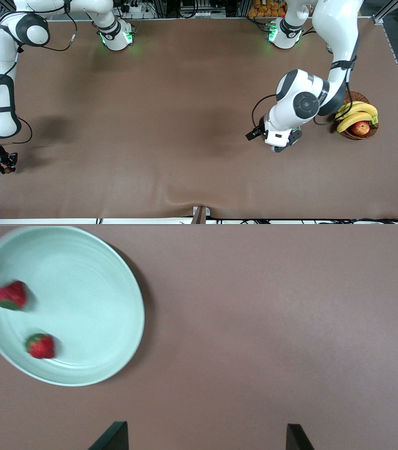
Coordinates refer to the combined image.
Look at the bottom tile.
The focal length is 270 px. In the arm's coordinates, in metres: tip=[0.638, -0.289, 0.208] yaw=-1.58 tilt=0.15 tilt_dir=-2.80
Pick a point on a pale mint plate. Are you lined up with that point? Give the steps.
Pale mint plate: at (104, 271)
Where the gripper would land: (208, 347)
Gap right in the image ≈ -0.126 m
Gap up in the image ≈ 0.106 m
Image right, in the arm's axes = (cos(yaw), sin(yaw)) = (cos(-1.58), sin(-1.58)) = (-0.009, -1.000)
Image up, in the arm's axes = (-sin(yaw), cos(yaw)) = (1.000, -0.009)
Move = gap right × image right + gap up × image up = -0.126 × (-0.009, -1.000) + 0.106 × (1.000, -0.009) = (0.107, 0.125) m
New position = tip + move = (0.638, -0.289) + (0.107, 0.125) = (0.745, -0.164) m
Distance to move = √(0.107² + 0.125²) = 0.165 m
Lined up (within 0.02 m)? 0.165 ≥ 0.02, so no
